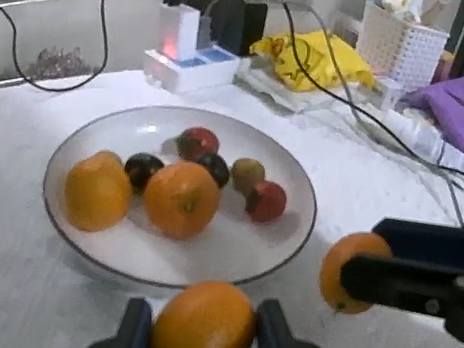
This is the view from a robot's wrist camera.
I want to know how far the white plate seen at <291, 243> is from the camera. ~22.6 centimetres
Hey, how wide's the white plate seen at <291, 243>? ~17.2 centimetres
